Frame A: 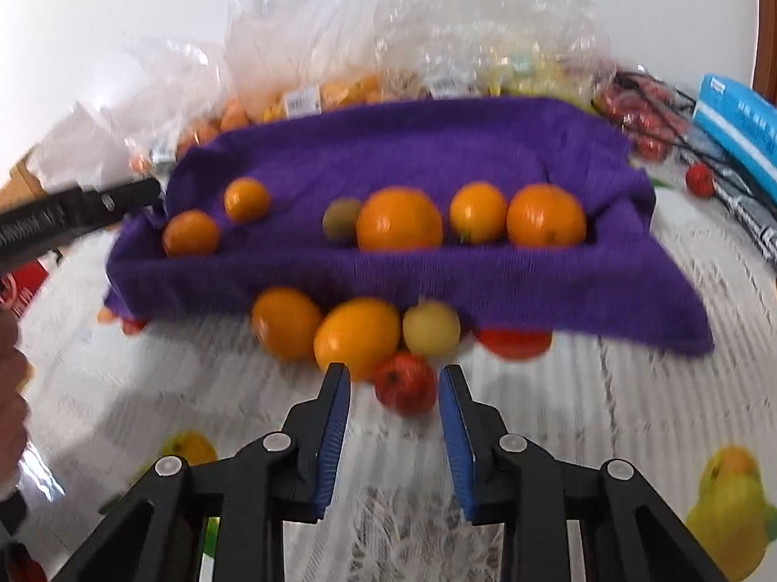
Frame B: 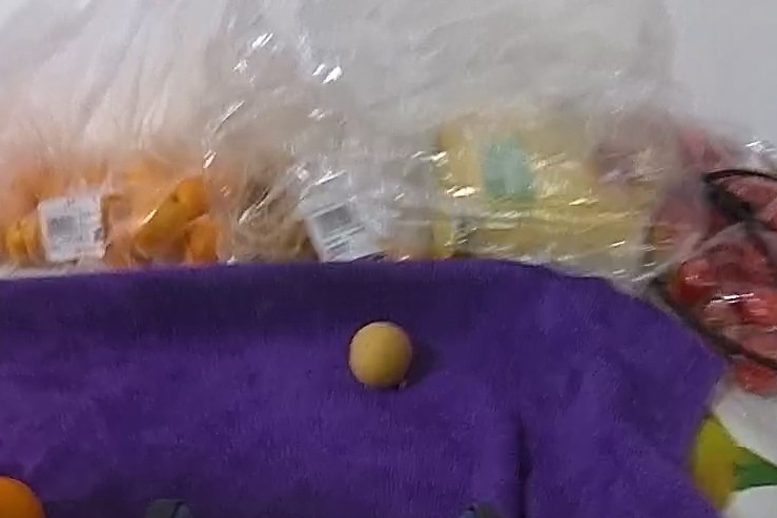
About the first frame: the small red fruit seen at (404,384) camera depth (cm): 13
